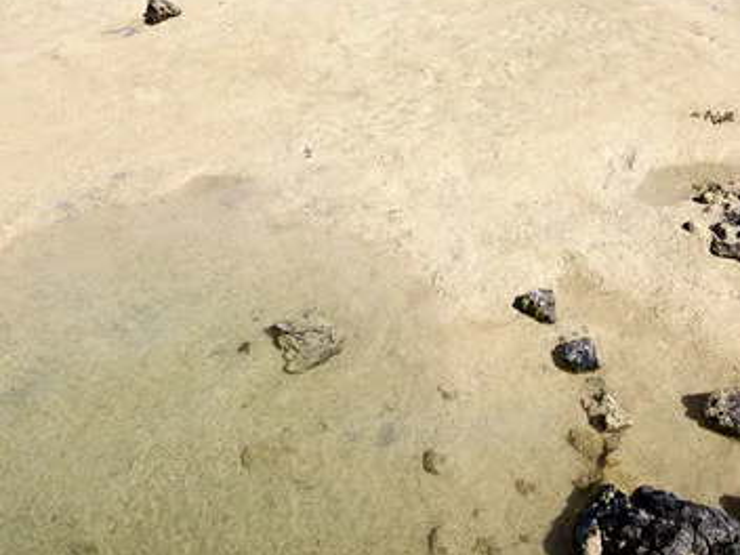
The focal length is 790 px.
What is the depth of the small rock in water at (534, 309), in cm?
659.4
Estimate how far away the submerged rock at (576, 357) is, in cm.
607.4
